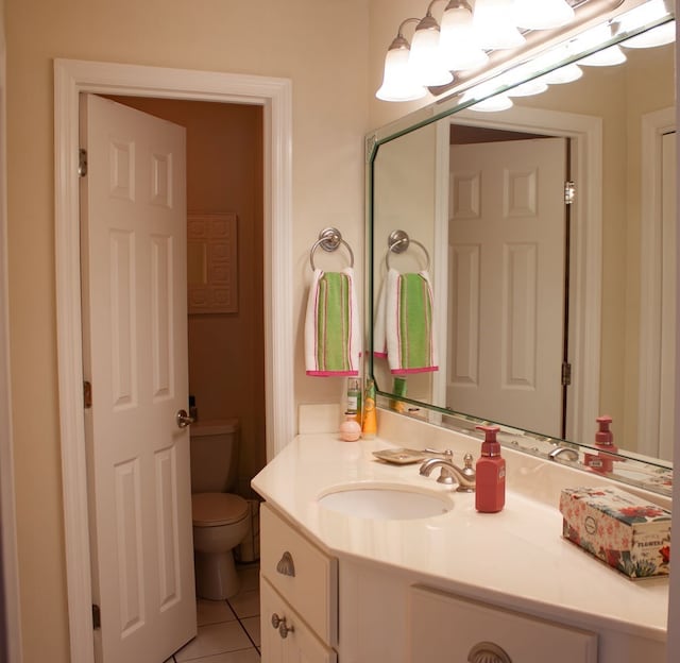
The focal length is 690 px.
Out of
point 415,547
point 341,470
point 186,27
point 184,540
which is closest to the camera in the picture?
point 415,547

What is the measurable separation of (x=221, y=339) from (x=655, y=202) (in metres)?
2.70

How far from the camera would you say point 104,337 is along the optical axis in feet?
7.35

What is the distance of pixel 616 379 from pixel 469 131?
2.58ft

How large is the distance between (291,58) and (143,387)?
123 cm

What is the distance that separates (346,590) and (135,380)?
4.32 ft

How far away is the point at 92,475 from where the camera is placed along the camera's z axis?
7.29 feet

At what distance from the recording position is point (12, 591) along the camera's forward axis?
3.05ft

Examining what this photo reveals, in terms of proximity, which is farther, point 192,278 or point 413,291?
point 192,278

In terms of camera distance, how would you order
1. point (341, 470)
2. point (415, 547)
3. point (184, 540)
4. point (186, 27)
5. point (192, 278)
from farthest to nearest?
point (192, 278)
point (184, 540)
point (186, 27)
point (341, 470)
point (415, 547)

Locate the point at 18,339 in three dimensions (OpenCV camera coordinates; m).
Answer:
(-0.99, 0.02, 2.12)

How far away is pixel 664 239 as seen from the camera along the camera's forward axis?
3.95 ft

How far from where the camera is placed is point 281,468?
1869 millimetres

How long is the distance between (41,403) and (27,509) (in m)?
0.34

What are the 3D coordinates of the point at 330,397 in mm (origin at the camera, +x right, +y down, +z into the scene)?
(-31, 230, 2385)

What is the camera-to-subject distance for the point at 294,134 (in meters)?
2.31

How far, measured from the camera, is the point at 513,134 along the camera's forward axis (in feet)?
5.29

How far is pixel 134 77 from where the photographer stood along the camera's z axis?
2146mm

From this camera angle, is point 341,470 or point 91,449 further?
point 91,449

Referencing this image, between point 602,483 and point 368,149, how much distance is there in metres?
1.42

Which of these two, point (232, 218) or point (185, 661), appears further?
point (232, 218)

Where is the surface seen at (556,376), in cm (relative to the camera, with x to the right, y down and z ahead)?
(47, 10, 150)

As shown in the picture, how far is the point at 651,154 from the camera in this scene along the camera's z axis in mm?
1230
